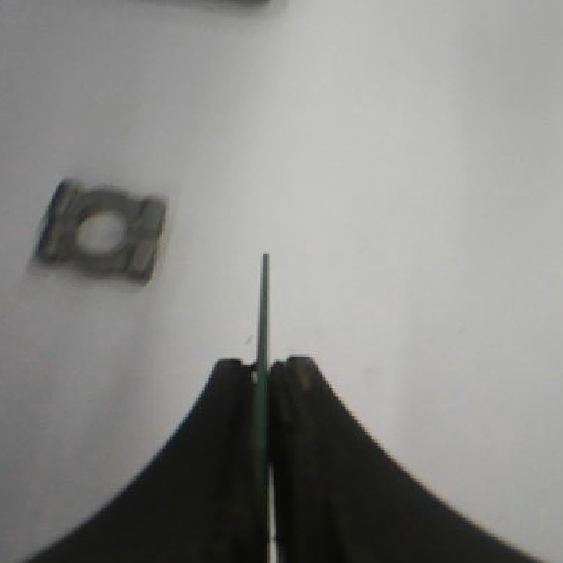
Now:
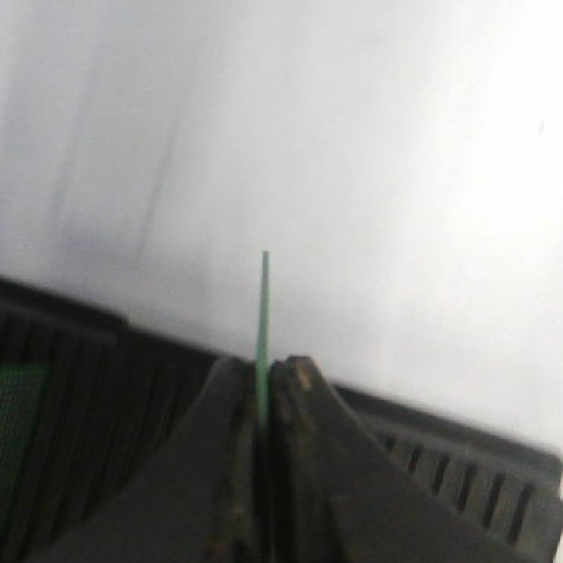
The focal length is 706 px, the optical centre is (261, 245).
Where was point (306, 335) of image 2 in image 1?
out of view
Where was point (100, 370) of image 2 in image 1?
out of view
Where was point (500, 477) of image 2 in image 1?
out of view
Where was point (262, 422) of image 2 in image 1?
on the gripper
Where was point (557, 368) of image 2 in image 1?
out of view
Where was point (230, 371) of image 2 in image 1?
on the gripper
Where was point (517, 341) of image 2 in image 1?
out of view
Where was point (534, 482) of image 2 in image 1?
out of view
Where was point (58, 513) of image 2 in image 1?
out of view
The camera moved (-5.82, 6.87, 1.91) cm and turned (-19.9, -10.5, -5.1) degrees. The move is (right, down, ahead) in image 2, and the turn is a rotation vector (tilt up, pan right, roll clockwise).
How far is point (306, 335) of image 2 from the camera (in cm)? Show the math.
Same point in image 1: out of view, so can't triangulate
Depth by eye ≈ 28.1 cm
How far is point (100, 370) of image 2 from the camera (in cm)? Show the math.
Same point in image 1: out of view, so can't triangulate
Depth by eye ≈ 25.3 cm
